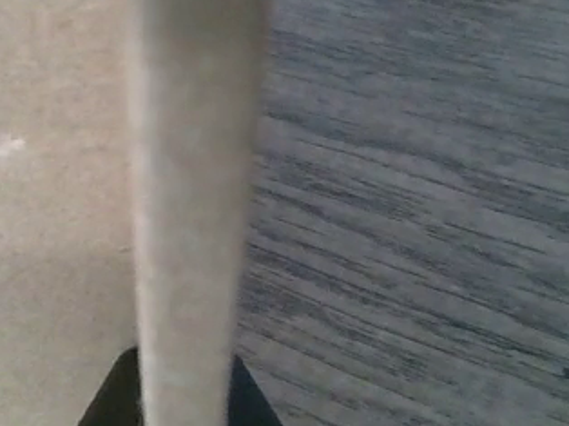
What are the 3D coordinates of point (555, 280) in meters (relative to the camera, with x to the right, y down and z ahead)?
(0.051, 0.012, 0.148)

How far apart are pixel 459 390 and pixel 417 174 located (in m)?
0.04

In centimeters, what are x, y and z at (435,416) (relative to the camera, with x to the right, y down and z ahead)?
(2.8, 3.9, 14.8)

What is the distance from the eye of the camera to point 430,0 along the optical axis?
0.17 m

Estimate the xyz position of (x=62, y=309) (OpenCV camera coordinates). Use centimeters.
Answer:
(-3.3, 1.4, 10.3)

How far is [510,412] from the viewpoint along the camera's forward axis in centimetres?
14.5

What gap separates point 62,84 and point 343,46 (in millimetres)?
97

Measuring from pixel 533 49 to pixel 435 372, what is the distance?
0.231ft

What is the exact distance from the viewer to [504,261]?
15.1 centimetres

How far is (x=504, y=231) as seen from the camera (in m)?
0.15

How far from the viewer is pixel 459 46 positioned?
0.529ft

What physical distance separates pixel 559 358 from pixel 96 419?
0.10 meters

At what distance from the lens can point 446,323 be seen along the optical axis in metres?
0.15

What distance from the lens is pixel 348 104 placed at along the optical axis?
0.16 m

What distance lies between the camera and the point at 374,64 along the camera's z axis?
16.5 cm

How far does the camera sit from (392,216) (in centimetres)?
15.7

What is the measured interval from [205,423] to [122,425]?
0.48 inches
